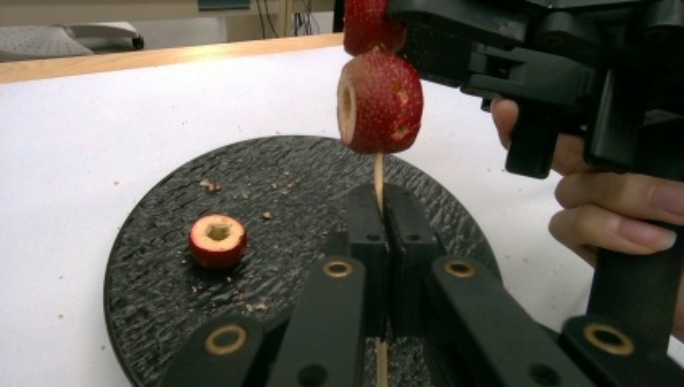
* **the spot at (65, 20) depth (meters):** 1.069
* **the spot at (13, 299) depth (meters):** 0.169
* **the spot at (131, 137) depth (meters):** 0.273
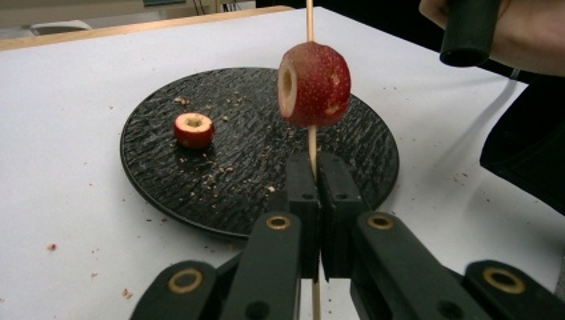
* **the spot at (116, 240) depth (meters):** 0.168
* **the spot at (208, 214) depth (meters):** 0.165
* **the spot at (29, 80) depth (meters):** 0.283
